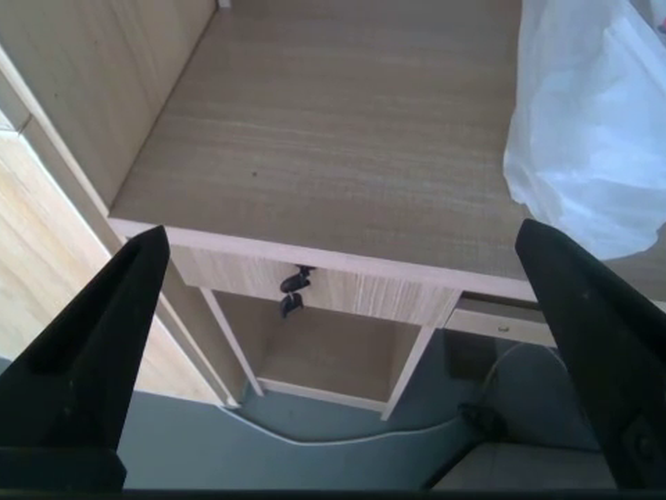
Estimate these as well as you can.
Q: In the actual world, the surface at (369, 88) is how far from the surface at (207, 270)?
a) 12.2 centimetres
b) 25.9 centimetres
c) 55.0 centimetres
d) 5.7 centimetres
A: b
Q: Estimate the camera's range to the surface at (484, 132).
a) 27.2 centimetres
b) 74.8 centimetres
c) 45.1 centimetres
d) 124.1 centimetres
A: c
Q: Out of the surface at (207, 270) and the surface at (347, 331), which is closer in?
a) the surface at (347, 331)
b) the surface at (207, 270)
A: b
Q: please estimate depth for the surface at (623, 368)
a) 4.8 centimetres
b) 9.1 centimetres
A: b
Q: the depth at the surface at (283, 253)?
a) 38.5 centimetres
b) 18.0 centimetres
A: a
Q: The surface at (369, 88) is how far from the camera?
a) 48.2 centimetres
b) 74.4 centimetres
A: a
Q: Distance of the surface at (511, 286) from the lens?
a) 37.3 centimetres
b) 60.2 centimetres
A: a
